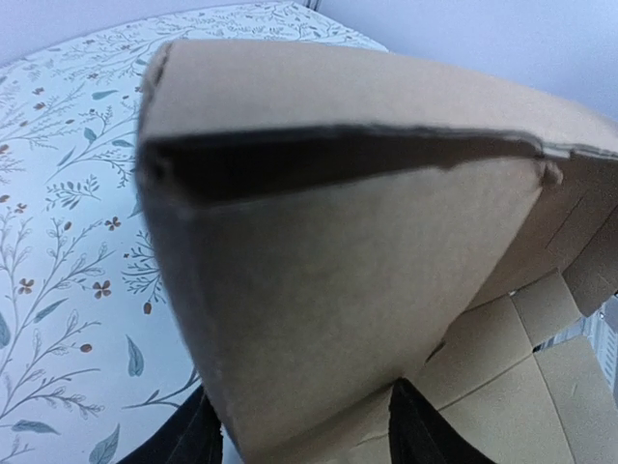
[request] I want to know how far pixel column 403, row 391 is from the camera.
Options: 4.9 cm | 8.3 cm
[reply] 8.3 cm
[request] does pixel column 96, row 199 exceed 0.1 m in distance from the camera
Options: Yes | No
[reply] Yes
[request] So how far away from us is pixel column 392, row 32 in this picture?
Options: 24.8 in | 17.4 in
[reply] 24.8 in
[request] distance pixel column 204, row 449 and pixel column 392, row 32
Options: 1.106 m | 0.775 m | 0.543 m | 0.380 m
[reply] 0.775 m
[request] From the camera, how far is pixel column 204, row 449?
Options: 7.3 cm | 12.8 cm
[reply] 7.3 cm
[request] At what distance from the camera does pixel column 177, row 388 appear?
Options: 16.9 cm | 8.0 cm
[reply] 16.9 cm
